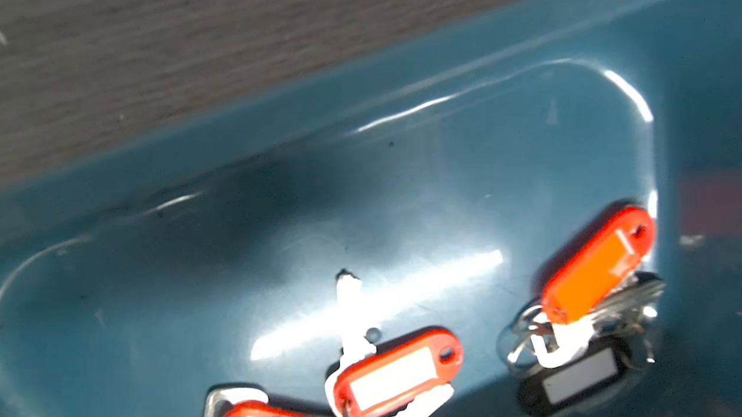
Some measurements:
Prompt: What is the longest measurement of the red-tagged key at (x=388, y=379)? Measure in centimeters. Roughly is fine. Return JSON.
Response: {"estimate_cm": 5}

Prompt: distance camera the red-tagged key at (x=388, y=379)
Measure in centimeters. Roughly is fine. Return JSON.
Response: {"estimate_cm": 13}

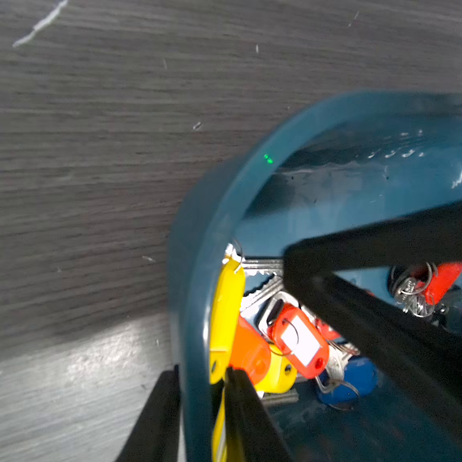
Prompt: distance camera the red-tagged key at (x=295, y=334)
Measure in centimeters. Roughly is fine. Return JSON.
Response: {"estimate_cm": 13}

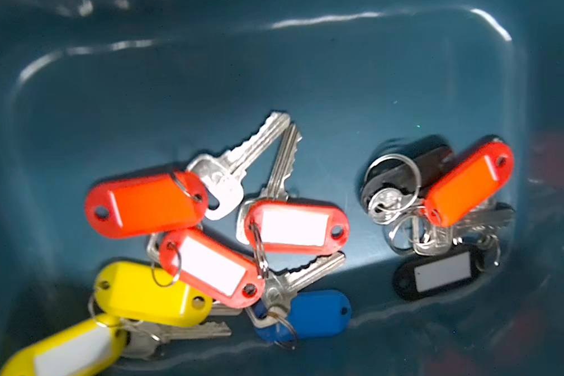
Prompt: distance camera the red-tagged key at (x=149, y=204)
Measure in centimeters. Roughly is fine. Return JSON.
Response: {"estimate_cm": 15}

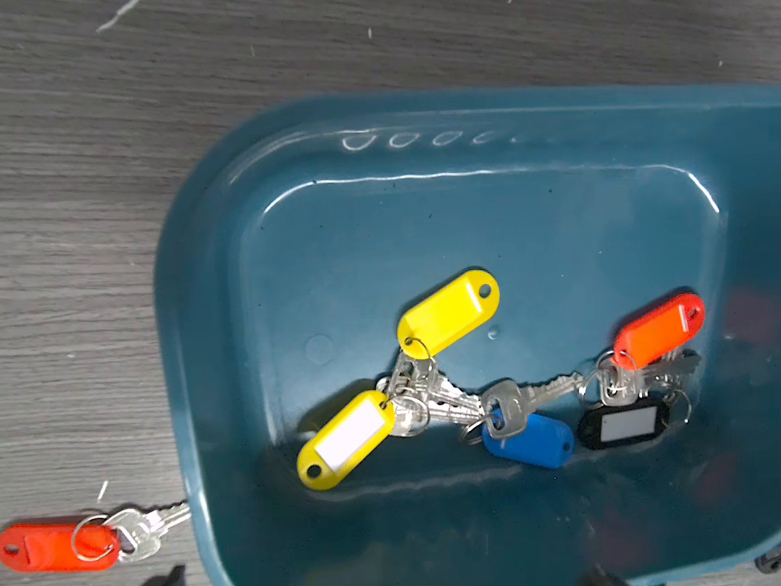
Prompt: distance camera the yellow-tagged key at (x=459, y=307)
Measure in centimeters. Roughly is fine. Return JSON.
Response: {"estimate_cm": 20}

